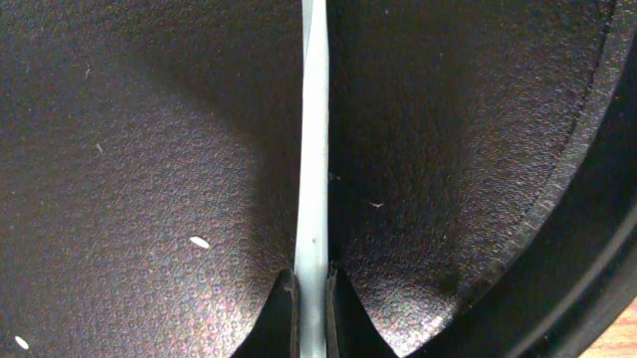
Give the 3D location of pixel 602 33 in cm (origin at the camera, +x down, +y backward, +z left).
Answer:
(-3.8, -8.4, -7.5)

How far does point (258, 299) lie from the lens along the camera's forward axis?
0.109 m

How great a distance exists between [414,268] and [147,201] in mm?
93

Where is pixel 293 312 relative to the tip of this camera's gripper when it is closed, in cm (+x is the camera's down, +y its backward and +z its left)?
(-0.3, 1.9, 0.5)

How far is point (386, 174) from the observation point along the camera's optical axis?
0.098 m

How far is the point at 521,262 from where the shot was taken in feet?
0.307

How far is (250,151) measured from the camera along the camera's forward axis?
0.346 feet

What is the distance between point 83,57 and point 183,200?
2.46 inches

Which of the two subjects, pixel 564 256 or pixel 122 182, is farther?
pixel 122 182

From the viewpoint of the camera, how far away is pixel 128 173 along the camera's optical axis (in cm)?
11.4

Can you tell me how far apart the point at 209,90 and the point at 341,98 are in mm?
44

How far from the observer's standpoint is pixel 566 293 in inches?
3.66

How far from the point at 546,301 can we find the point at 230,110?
11.3 centimetres

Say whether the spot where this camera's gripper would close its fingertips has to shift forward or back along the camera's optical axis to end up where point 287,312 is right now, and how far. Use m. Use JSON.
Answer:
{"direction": "back", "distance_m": 0.021}

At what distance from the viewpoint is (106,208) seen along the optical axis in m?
0.117

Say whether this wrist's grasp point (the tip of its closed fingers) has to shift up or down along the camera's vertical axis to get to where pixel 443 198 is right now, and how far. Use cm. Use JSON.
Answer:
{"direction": "up", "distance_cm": 2.9}

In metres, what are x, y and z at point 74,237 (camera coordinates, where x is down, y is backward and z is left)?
(0.023, -0.121, 0.091)

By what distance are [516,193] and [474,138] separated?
0.020 metres

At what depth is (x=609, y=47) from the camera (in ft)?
0.276

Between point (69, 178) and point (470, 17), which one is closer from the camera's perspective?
point (470, 17)

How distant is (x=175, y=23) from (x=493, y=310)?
0.135 meters

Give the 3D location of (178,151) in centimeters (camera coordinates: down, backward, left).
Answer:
(-0.9, -11.0, 4.7)

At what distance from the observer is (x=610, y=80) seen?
0.278ft

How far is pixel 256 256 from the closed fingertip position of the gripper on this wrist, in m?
0.025
